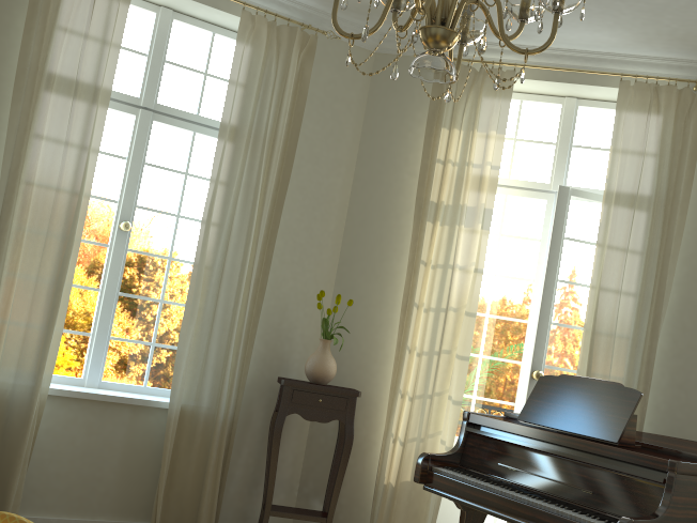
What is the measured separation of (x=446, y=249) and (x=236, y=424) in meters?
1.77

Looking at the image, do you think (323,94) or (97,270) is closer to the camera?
(97,270)

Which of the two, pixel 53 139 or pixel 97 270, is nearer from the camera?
pixel 53 139

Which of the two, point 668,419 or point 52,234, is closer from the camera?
point 52,234

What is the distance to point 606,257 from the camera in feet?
19.4

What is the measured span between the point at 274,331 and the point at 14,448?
1.80m

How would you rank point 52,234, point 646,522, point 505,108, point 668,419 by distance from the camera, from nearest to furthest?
point 646,522 → point 52,234 → point 668,419 → point 505,108

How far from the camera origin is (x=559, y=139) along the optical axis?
6.63 meters

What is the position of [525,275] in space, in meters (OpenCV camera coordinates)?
(1.24, 0.10, 6.60)

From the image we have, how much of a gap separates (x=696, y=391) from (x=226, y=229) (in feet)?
10.4

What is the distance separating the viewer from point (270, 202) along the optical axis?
626 centimetres

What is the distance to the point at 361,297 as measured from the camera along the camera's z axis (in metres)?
6.58

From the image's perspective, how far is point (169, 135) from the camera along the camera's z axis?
6406 millimetres

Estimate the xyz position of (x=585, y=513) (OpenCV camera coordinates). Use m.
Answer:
(1.03, 1.09, 4.05)

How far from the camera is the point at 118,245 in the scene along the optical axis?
6216mm

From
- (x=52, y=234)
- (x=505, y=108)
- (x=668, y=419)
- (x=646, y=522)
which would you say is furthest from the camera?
(x=505, y=108)

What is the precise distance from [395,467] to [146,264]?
2.10 meters

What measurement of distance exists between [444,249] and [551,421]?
6.32ft

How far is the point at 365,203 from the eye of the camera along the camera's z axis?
21.9 feet

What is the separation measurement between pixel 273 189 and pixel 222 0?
1272 millimetres

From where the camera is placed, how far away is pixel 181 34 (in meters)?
6.44

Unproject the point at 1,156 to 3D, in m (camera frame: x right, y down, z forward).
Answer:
(-2.00, -0.61, 5.61)

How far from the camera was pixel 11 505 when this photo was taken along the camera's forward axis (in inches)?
211
